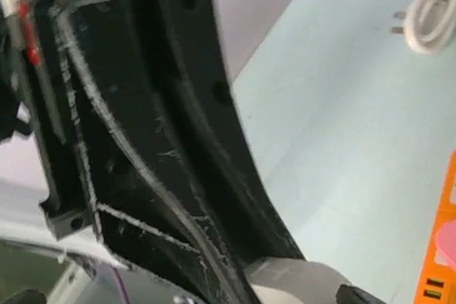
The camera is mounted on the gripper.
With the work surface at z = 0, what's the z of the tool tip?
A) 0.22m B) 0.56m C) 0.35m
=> C)
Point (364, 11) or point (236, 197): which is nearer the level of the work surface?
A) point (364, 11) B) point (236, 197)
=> A)
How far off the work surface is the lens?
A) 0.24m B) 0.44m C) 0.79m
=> B)
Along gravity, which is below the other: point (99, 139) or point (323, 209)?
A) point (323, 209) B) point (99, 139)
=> A)
